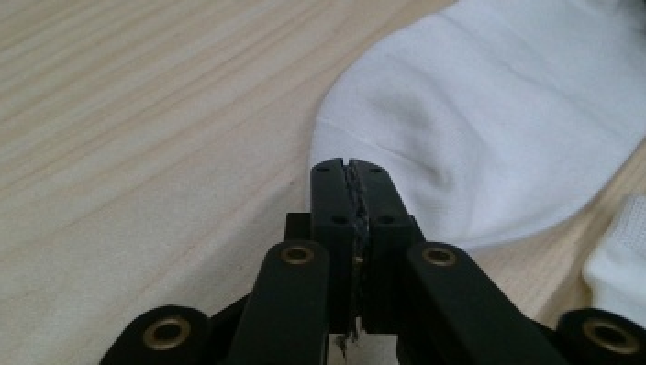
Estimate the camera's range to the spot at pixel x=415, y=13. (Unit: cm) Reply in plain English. From the viewpoint of this photo, the spot at pixel x=415, y=13 is 15.3 cm away.
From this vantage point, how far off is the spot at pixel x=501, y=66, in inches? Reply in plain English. The distance from the camera to the spot at pixel x=501, y=66 is 5.6 in.
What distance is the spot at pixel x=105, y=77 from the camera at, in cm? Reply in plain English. The depth of the spot at pixel x=105, y=77 is 12.6 cm.
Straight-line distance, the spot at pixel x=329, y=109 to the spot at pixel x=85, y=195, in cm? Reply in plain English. The segment joining the spot at pixel x=329, y=109 and the spot at pixel x=85, y=195 has a length of 7.4 cm.
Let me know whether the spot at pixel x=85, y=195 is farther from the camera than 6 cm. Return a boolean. true
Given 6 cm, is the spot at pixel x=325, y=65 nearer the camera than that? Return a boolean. false
